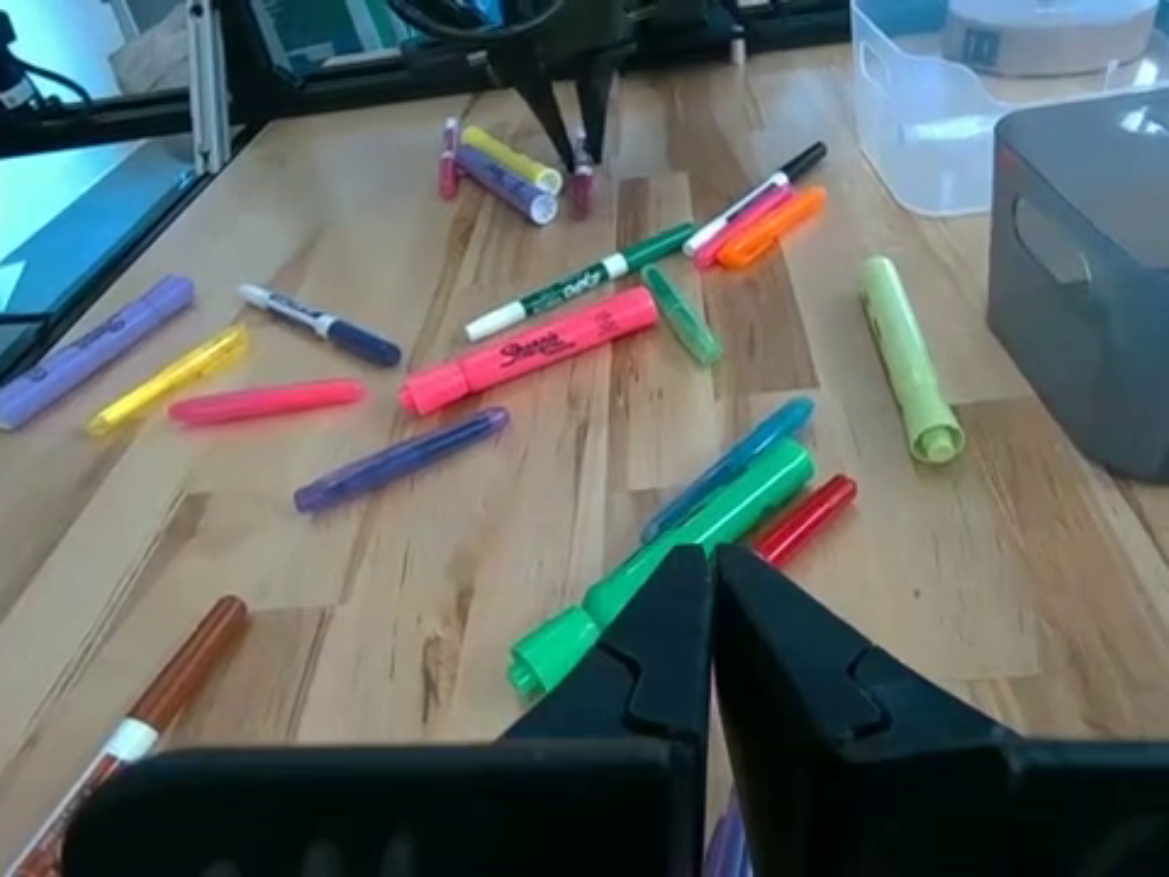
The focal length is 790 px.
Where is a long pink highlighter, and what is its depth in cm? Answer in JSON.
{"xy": [505, 361], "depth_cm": 34.6}
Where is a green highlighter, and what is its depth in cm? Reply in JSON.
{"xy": [546, 654], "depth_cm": 22.9}
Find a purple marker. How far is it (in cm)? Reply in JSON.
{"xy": [76, 361], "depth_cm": 39.3}
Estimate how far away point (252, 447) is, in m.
0.343
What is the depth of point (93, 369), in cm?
40.0
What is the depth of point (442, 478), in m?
0.313
